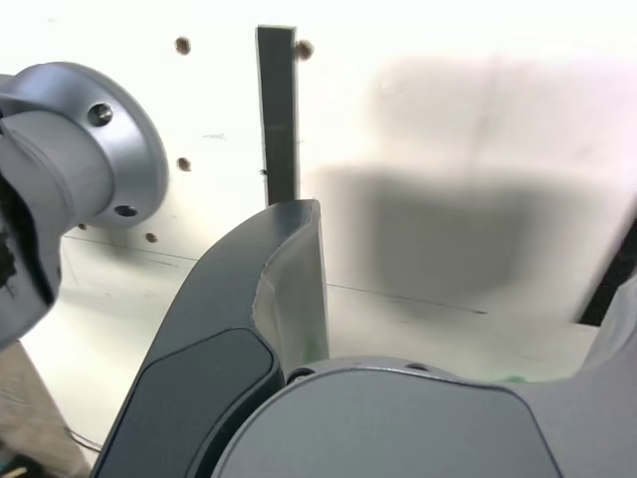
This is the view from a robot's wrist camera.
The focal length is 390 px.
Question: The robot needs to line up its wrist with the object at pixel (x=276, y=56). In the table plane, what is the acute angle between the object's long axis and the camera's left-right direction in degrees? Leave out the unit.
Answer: 89

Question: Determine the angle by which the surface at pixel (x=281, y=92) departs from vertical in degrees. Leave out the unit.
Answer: 89

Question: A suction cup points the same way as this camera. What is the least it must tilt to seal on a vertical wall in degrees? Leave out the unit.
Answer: 55

